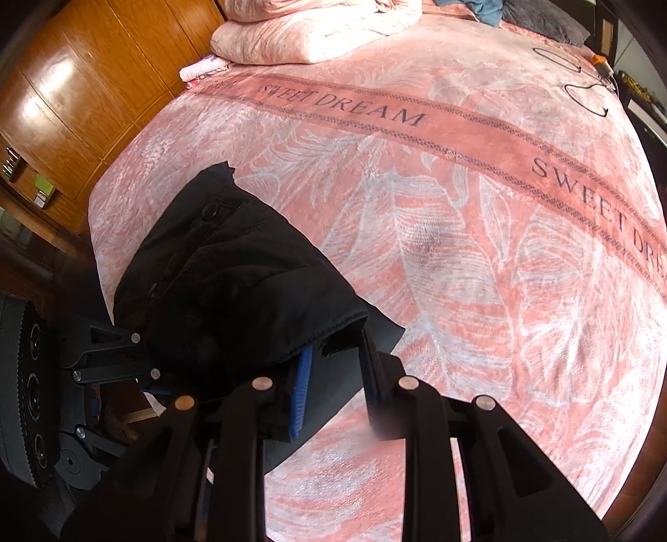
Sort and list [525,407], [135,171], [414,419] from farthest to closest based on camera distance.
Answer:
[135,171] > [525,407] > [414,419]

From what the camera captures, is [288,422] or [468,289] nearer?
[288,422]

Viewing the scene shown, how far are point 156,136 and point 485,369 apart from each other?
96.4cm

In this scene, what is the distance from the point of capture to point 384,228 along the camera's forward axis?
0.868ft

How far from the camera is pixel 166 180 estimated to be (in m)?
0.43

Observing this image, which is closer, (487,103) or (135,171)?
(487,103)

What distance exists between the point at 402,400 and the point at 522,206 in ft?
0.93

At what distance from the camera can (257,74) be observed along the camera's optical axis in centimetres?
55.9

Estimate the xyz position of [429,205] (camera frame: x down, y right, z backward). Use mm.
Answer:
(-74, 104, -262)

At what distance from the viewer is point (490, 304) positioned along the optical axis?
0.21 m

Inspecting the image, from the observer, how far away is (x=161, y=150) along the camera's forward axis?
517mm

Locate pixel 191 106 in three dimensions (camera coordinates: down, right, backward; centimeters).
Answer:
(-54.3, -46.9, -60.4)

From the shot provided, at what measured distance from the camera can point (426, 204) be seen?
0.868ft

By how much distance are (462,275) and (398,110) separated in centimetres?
28.9

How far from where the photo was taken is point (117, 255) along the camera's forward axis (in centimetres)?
38.7

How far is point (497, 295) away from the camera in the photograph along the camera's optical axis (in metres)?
0.21

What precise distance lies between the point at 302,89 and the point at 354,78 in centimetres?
11.4

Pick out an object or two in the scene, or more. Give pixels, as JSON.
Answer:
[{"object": "pants", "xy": [234, 284]}, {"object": "black cable", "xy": [579, 103]}, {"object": "wooden wardrobe", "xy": [84, 84]}, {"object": "folded duvet", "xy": [300, 33]}]
